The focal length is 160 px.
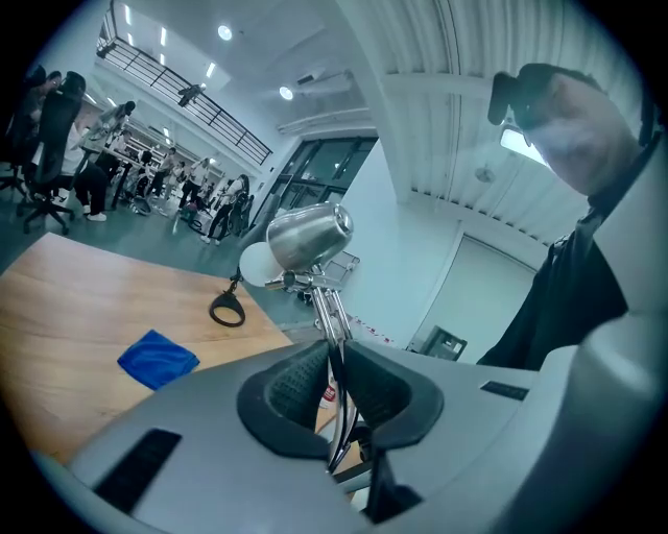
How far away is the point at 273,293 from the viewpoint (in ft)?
7.596

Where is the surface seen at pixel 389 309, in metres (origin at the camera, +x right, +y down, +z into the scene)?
(0.866, 0.691, 2.326)

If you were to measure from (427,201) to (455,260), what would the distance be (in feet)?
3.575

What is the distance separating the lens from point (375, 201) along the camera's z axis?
281.3cm

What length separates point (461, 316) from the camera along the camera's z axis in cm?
191.5

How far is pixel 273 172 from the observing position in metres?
4.741

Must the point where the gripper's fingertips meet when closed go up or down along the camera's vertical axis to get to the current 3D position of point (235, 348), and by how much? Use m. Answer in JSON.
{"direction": "down", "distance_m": 0.207}

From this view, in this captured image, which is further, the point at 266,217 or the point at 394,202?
the point at 394,202

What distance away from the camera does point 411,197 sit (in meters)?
2.511

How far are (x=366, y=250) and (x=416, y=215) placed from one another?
1064mm

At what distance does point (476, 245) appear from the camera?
201.9 centimetres

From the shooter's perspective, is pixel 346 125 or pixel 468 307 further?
pixel 346 125

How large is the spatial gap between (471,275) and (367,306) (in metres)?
1.718

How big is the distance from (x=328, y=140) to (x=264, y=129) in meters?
2.397

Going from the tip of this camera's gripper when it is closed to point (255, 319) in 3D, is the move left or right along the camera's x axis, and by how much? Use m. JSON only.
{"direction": "left", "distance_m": 0.348}

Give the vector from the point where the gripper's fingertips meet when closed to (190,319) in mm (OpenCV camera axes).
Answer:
(-467, 122, 275)

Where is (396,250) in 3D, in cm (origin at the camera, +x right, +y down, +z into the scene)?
(101.6, -23.3, 247.7)

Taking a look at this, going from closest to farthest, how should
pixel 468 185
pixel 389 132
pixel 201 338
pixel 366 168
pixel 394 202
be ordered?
1. pixel 201 338
2. pixel 389 132
3. pixel 468 185
4. pixel 394 202
5. pixel 366 168

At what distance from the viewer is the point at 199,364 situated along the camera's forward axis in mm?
280

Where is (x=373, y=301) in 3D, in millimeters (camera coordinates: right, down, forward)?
(625, 594, 2448)

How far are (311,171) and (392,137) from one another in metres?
3.423

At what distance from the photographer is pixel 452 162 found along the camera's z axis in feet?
4.727

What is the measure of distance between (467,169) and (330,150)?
157.83 inches

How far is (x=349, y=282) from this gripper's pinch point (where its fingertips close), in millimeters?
2597

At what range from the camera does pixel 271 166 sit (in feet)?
15.908

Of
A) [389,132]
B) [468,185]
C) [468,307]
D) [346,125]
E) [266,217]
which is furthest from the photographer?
[346,125]

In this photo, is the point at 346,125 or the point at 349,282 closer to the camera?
the point at 349,282
